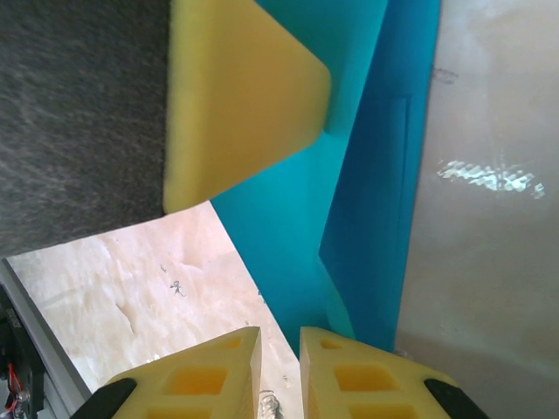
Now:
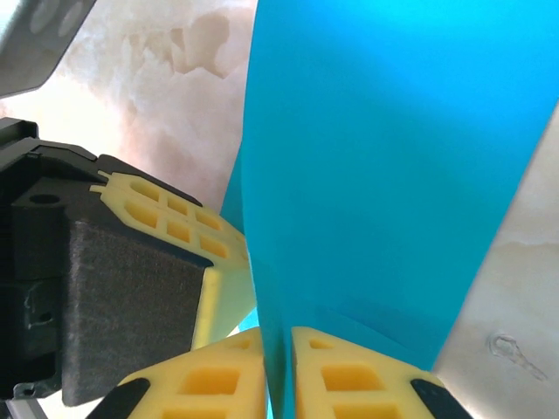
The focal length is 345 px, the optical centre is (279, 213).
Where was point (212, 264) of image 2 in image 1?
moved
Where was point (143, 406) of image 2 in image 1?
on the gripper
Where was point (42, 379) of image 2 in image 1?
moved
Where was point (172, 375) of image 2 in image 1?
on the gripper
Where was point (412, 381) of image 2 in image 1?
on the gripper
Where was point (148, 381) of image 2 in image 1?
on the gripper
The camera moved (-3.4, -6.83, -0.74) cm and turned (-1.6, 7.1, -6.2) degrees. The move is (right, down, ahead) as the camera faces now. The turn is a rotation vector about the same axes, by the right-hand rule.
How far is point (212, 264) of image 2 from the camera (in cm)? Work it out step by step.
Match in image 1: it moved, so can't triangulate
Estimated depth: about 9.4 cm
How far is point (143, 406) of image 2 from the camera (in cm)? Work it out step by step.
Match in image 1: it moves with the camera, so can't triangulate
Estimated depth: about 5.6 cm
